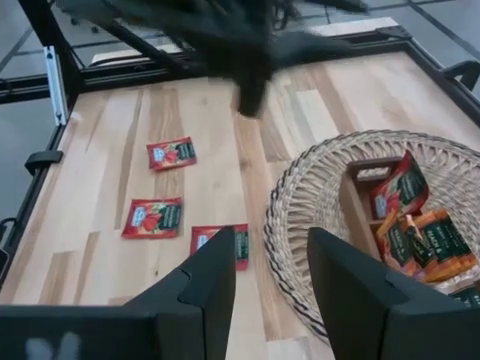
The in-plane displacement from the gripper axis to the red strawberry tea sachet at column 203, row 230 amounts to 6.1 cm left and 15.8 cm down.
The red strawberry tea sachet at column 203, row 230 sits 33.4 cm from the gripper's fingertips.
